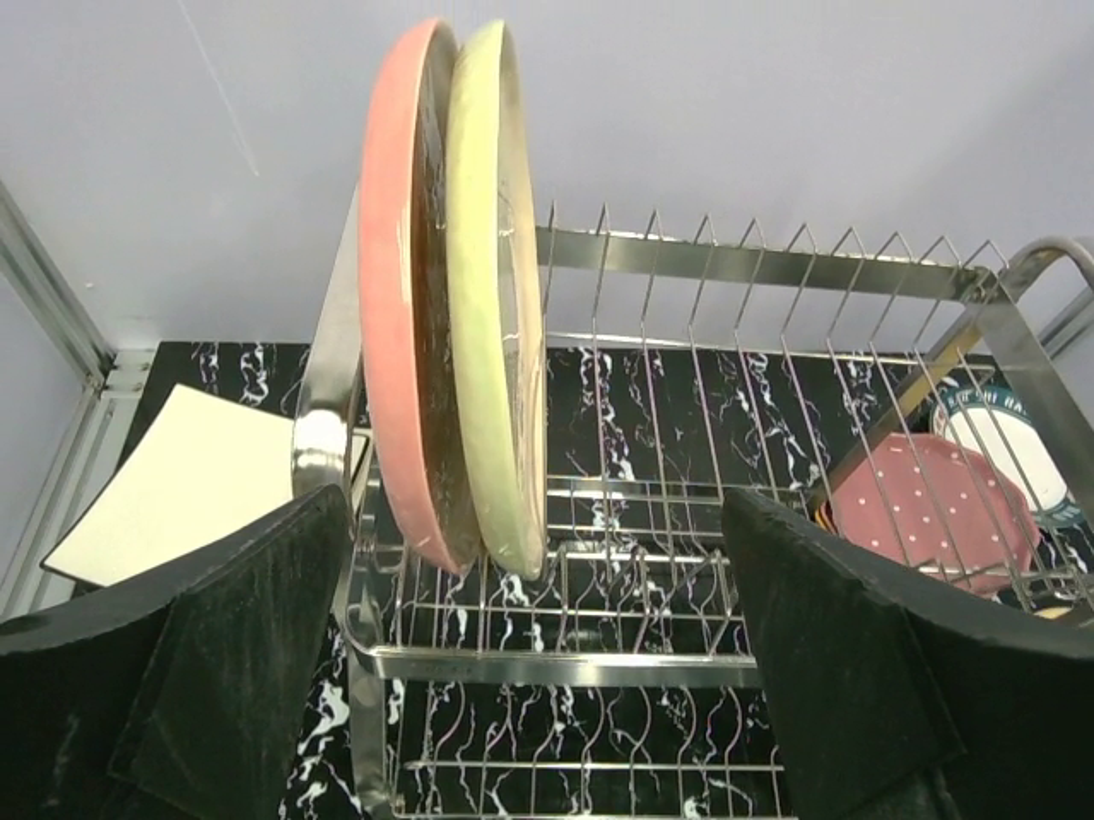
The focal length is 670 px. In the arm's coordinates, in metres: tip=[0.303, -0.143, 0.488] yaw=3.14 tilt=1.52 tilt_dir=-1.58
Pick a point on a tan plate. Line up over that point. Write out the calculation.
Tan plate: at (491, 221)
Where the gripper would land: (505, 660)
Gap right in the image ≈ -0.016 m
Gap up in the image ≈ 0.072 m
Image right, in the arm's axes = (cos(yaw), sin(yaw)) = (cos(3.14), sin(3.14)) = (-1.000, 0.002)
Image up, in the arm's axes = (-sin(yaw), cos(yaw)) = (-0.002, -1.000)
Move = gap right × image right + gap up × image up = -0.016 × (-1.000, 0.002) + 0.072 × (-0.002, -1.000) = (0.016, -0.072) m
New position = tip + move = (0.303, -0.143) + (0.016, -0.072) = (0.319, -0.215) m
Length of the move = √(0.016² + (-0.072)²) = 0.074 m
Lined up already (within 0.02 m)? 0.074 ≥ 0.02, so no
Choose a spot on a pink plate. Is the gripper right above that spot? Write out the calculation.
Pink plate: at (404, 281)
Where the gripper would land: (505, 660)
Gap right in the image ≈ -0.037 m
Gap up in the image ≈ 0.057 m
Image right, in the arm's axes = (cos(yaw), sin(yaw)) = (cos(3.14), sin(3.14)) = (-1.000, 0.002)
Image up, in the arm's axes = (-sin(yaw), cos(yaw)) = (-0.002, -1.000)
Move = gap right × image right + gap up × image up = -0.037 × (-1.000, 0.002) + 0.057 × (-0.002, -1.000) = (0.037, -0.057) m
New position = tip + move = (0.303, -0.143) + (0.037, -0.057) = (0.340, -0.200) m
Length of the move = √(0.037² + (-0.057)²) = 0.068 m
Lined up (within 0.02 m)? 0.068 ≥ 0.02, so no
